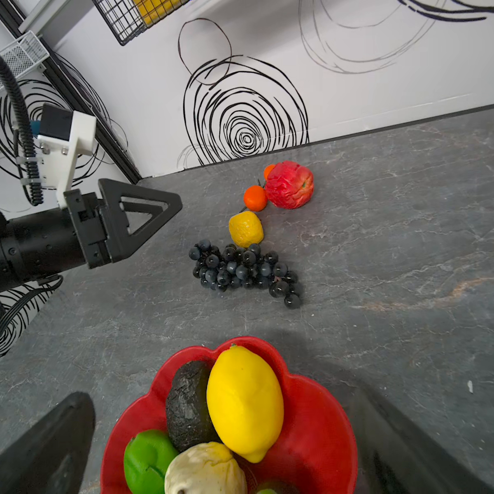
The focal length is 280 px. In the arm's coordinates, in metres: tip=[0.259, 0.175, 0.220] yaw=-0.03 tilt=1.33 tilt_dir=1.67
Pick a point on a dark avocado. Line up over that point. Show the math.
Dark avocado: pixel (190, 427)
Where the gripper would land: below the picture
Gap right in the picture ≈ -0.117 m
Gap up in the picture ≈ 0.050 m
Picture right, in the arm's axes = (cos(yaw), sin(yaw)) = (cos(-0.03), sin(-0.03)) = (1.000, -0.030)
Picture up, in the arm's axes = (-sin(yaw), cos(yaw)) = (0.030, 1.000)
Move = gap right × picture right + gap up × picture up = -0.117 × (1.000, -0.030) + 0.050 × (0.030, 1.000) = (-0.116, 0.054) m
Target = tip + move = (0.259, 0.175) + (-0.116, 0.054) = (0.143, 0.229) m
Distance to move = √((-0.116)² + 0.054²) = 0.128 m
Already lined up (within 0.02 m)? 0.128 ≥ 0.02, so no
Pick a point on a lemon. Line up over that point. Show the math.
Lemon: pixel (243, 392)
Where the gripper would land: below the picture
Gap right in the picture ≈ -0.054 m
Gap up in the picture ≈ 0.061 m
Picture right, in the arm's axes = (cos(yaw), sin(yaw)) = (cos(-0.03), sin(-0.03)) = (1.000, -0.030)
Picture up, in the arm's axes = (-sin(yaw), cos(yaw)) = (0.030, 1.000)
Move = gap right × picture right + gap up × picture up = -0.054 × (1.000, -0.030) + 0.061 × (0.030, 1.000) = (-0.052, 0.063) m
Target = tip + move = (0.259, 0.175) + (-0.052, 0.063) = (0.207, 0.238) m
Distance to move = √((-0.052)² + 0.063²) = 0.082 m
Already lined up (within 0.02 m)? 0.082 ≥ 0.02, so no
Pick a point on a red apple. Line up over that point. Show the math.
Red apple: pixel (289, 182)
Where the gripper would land: below the picture
Gap right in the picture ≈ 0.035 m
Gap up in the picture ≈ 0.334 m
Picture right, in the arm's axes = (cos(yaw), sin(yaw)) = (cos(-0.03), sin(-0.03)) = (1.000, -0.030)
Picture up, in the arm's axes = (-sin(yaw), cos(yaw)) = (0.030, 1.000)
Move = gap right × picture right + gap up × picture up = 0.035 × (1.000, -0.030) + 0.334 × (0.030, 1.000) = (0.045, 0.333) m
Target = tip + move = (0.259, 0.175) + (0.045, 0.333) = (0.304, 0.508) m
Distance to move = √(0.045² + 0.333²) = 0.336 m
Already lined up (within 0.02 m)? 0.336 ≥ 0.02, so no
